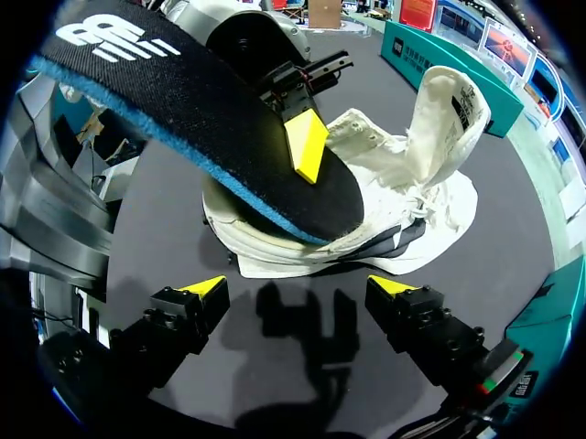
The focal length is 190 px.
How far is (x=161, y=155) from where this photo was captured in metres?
0.280

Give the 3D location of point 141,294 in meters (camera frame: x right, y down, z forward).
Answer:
(-0.206, 0.112, 0.177)

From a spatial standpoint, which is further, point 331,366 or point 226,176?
point 331,366

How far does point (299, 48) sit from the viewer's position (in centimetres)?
12.8

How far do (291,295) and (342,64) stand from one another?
0.215 metres

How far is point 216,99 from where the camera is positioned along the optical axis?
7.0cm

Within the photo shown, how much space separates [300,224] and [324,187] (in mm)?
35

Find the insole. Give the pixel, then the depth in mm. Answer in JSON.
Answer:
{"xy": [201, 137], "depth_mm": 62}

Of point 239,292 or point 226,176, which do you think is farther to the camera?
point 239,292

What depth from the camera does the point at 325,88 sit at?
0.146 meters

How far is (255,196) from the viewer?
79mm

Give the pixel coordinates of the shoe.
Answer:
(403, 201)

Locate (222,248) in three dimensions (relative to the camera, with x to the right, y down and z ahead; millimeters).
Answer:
(-82, 42, 203)

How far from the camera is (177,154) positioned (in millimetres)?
275

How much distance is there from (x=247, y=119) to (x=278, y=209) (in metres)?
0.047

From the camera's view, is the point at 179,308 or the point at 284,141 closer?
the point at 179,308

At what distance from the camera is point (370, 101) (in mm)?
307

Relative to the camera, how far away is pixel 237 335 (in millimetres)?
161

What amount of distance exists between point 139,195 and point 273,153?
29.3 centimetres
